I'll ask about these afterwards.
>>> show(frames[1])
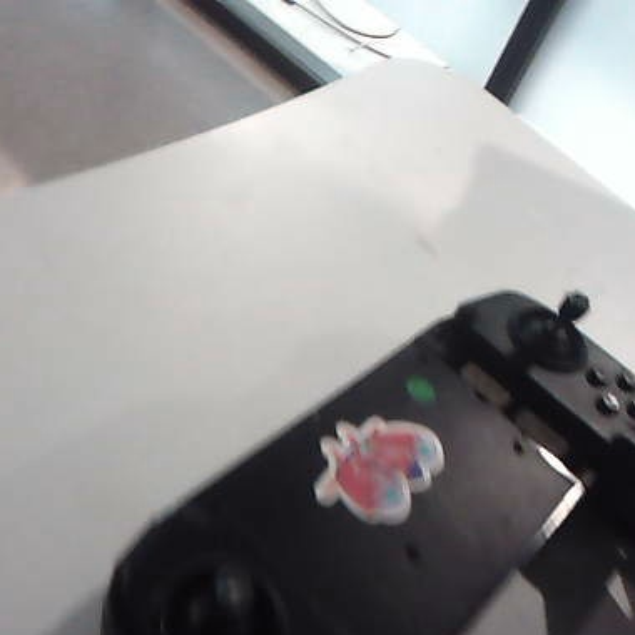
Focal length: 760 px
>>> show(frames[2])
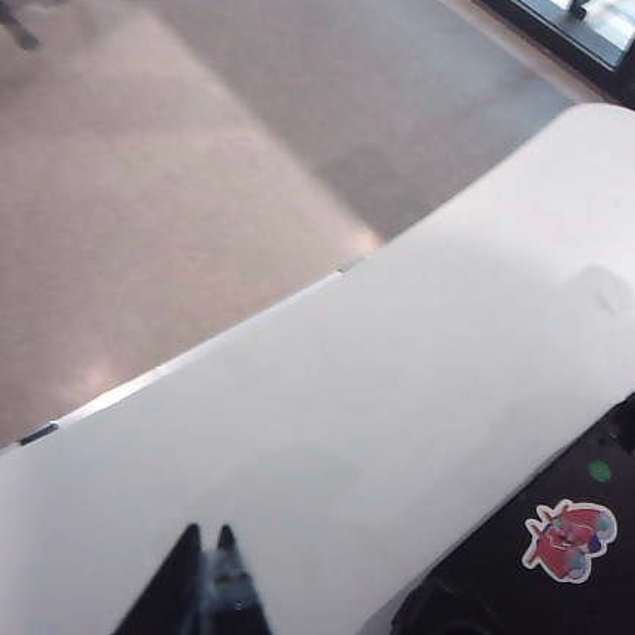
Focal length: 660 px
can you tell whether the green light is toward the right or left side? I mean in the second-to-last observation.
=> Right.
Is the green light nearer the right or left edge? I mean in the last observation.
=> Right.
